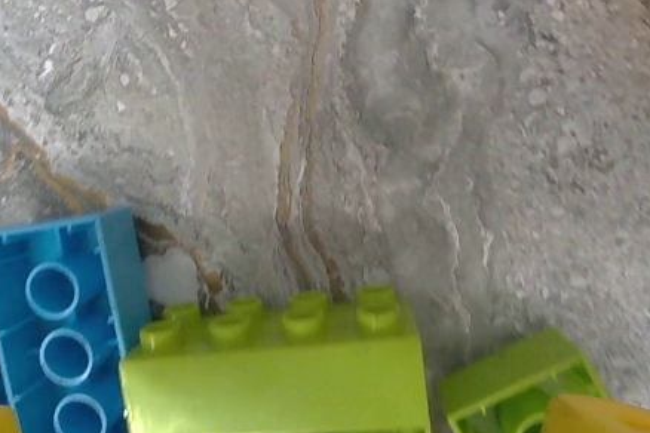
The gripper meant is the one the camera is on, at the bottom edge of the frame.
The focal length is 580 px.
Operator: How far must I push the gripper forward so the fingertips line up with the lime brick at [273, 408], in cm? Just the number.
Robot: 2
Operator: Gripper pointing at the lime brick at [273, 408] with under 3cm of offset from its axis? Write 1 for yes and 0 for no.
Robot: 1
